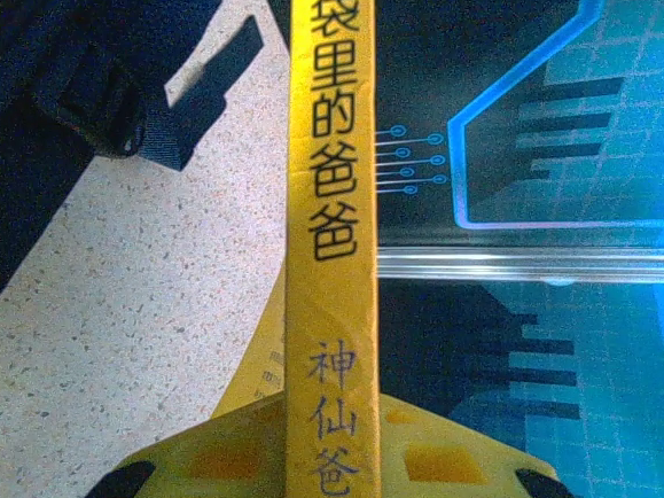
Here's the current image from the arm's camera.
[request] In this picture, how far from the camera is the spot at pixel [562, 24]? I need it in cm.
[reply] 36
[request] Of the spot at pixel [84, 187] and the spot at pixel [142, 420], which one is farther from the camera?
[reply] spot at pixel [142, 420]
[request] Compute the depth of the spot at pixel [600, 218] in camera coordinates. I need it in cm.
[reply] 59
